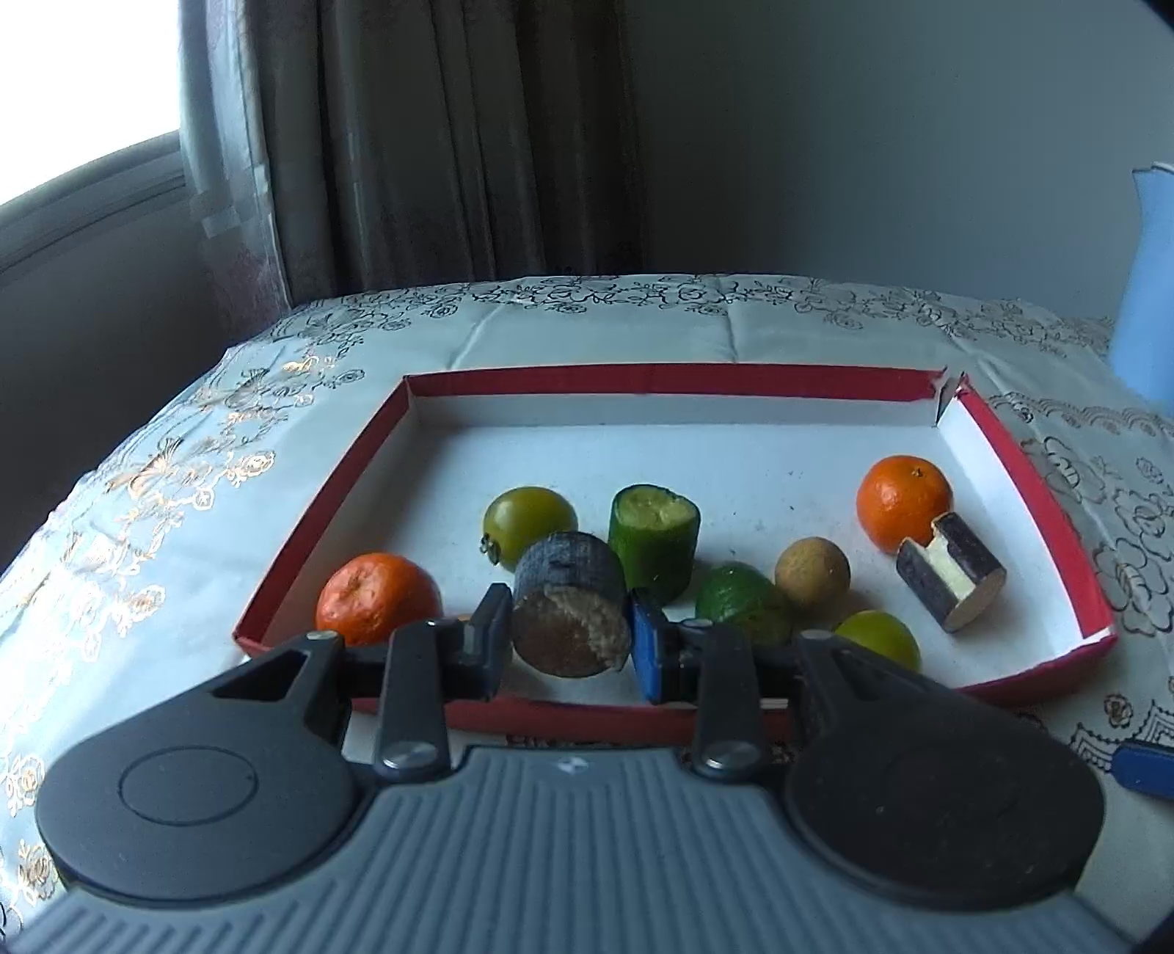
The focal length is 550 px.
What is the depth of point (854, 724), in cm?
6.2
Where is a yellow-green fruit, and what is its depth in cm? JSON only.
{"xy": [529, 517], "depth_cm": 19.9}
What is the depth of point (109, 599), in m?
0.211
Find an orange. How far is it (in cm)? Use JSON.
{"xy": [378, 596], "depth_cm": 16.6}
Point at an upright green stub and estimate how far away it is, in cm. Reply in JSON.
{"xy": [654, 539], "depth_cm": 18.6}
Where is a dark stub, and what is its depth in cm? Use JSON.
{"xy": [573, 613], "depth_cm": 12.4}
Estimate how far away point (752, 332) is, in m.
0.394
